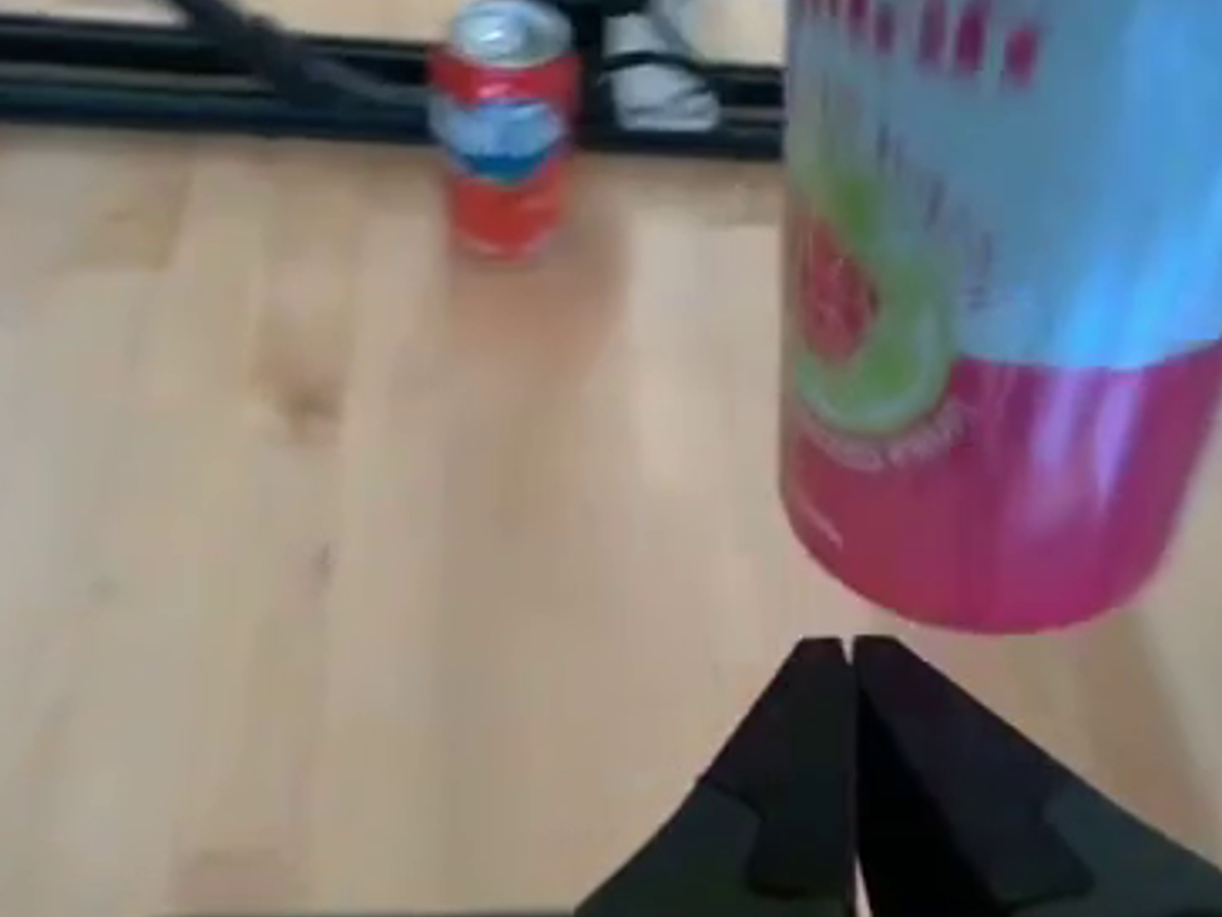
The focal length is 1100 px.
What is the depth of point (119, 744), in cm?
41.3
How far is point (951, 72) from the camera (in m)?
0.100
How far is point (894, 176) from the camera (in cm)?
11.6
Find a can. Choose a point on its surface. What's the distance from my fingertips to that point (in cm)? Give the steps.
Where the fingertips would meet: at (841, 701), depth: about 10.9 cm
Can: at (508, 62), depth: about 49.7 cm
Forward = object depth - fingertip depth = 49.7 - 10.9 = 38.8 cm
Right of the fingertips: about -11.4 cm
Down from the fingertips: about -22.5 cm
Total distance = sqrt(forward^2 + right^2 + down^2) = sqrt(38.8^2 + (-11.4)^2 + (-22.5)^2) = 46.3 cm
